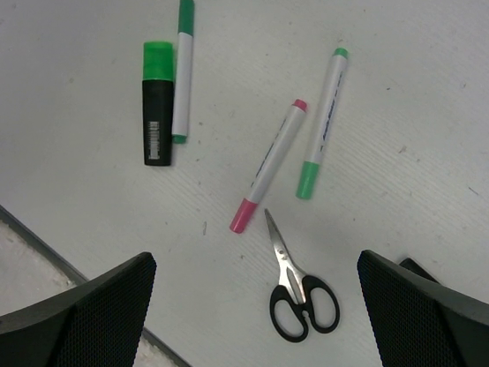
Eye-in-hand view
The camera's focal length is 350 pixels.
Input: To reach the green cap at pixel <159, 53> from the image centre, should the gripper move towards or away from the image's right edge?
(a) away from
(b) towards
Output: (a) away from
Input: If the hand sits mid-frame, which side of it, right or left, has less room to spare because of the green cap at pixel <159, 53>?
(a) left
(b) right
Output: (a) left
